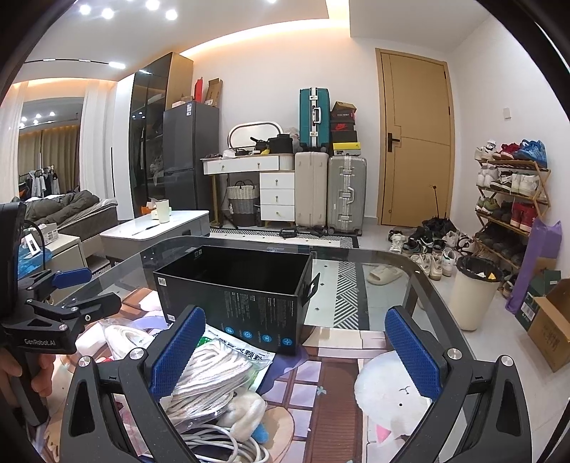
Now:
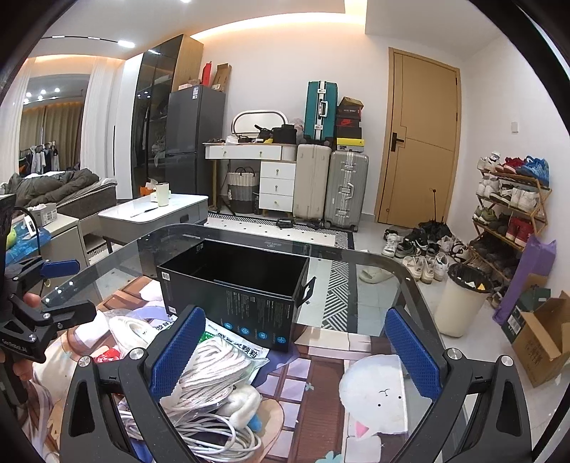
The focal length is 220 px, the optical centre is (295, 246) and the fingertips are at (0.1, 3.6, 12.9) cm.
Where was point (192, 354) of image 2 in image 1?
[190, 357]
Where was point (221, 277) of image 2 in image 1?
[223, 284]
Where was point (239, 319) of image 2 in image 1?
[241, 322]
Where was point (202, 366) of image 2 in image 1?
[198, 371]
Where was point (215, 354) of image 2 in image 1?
[212, 358]
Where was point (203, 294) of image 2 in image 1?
[202, 301]
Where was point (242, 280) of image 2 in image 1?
[243, 283]
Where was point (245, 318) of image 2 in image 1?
[246, 320]
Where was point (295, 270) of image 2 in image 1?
[298, 268]
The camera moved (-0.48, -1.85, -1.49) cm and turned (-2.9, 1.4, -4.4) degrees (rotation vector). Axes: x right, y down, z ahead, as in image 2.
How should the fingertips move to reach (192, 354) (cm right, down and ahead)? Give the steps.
In image 1: (190, 357)
Lens distortion: too large to triangulate
Depth ≈ 15.3 cm
Right of the camera ≈ -8.7 cm
Down from the camera ≈ 9.1 cm
Offset = (right, down, depth) − fingertips = (-8.7, 9.1, 15.3) − (0.1, 3.6, 12.9) = (-8.8, 5.5, 2.4) cm
Between the fingers? no
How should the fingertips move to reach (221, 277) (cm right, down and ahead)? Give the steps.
In image 1: (223, 284)
Lens distortion: too large to triangulate
Depth ≈ 34.1 cm
Right of the camera ≈ -12.0 cm
Down from the camera ≈ 5.1 cm
Offset = (right, down, depth) − fingertips = (-12.0, 5.1, 34.1) − (0.1, 3.6, 12.9) = (-12.1, 1.5, 21.2) cm
Between the fingers? no
